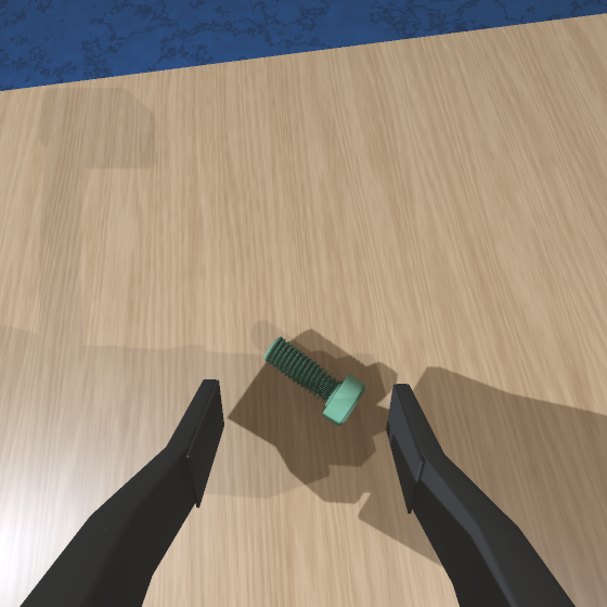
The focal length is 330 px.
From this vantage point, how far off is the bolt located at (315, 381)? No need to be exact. 12 centimeters
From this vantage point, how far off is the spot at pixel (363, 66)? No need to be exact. 19 centimeters
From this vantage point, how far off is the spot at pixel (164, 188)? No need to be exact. 17 centimeters
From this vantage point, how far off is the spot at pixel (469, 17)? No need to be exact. 136 centimeters
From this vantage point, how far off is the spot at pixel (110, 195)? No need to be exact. 17 centimeters
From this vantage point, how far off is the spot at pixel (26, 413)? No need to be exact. 14 centimeters
